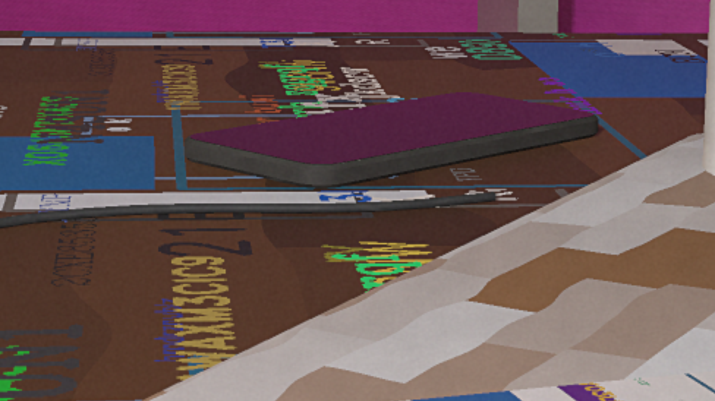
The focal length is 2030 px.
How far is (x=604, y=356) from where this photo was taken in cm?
49.0

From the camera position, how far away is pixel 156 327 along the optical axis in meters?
0.514

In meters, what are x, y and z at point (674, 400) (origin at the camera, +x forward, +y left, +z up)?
(0.456, -0.071, -0.045)

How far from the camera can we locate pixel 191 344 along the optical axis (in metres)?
0.499

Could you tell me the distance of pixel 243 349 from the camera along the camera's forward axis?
0.496 meters

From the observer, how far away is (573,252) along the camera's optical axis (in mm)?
592

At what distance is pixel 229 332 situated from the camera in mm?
509

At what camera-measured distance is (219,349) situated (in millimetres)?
495

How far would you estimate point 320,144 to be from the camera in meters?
0.709

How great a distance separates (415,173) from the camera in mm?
703
